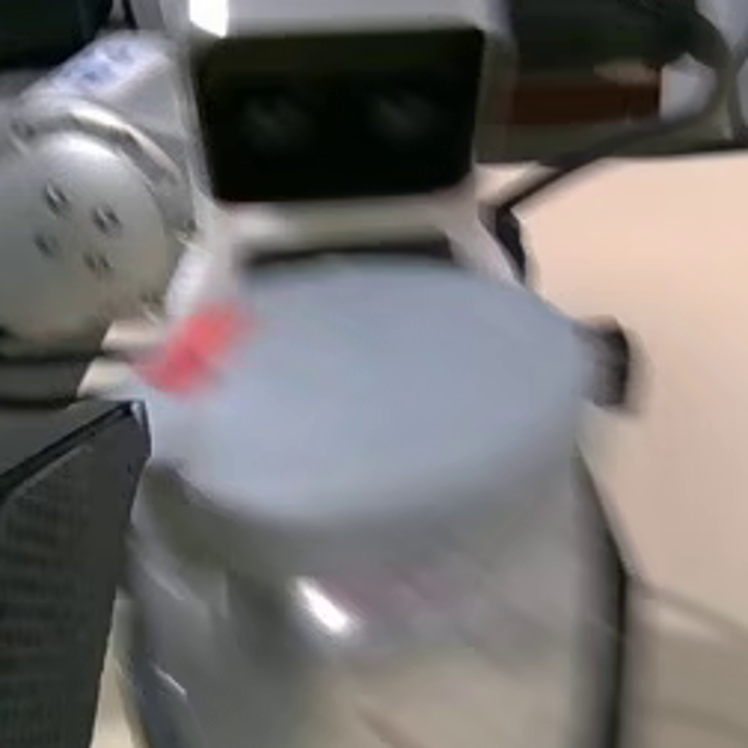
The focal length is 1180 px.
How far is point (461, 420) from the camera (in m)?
0.11
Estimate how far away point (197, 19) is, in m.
0.14
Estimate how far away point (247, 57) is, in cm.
15.0
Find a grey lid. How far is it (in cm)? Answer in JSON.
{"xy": [393, 399], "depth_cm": 11.5}
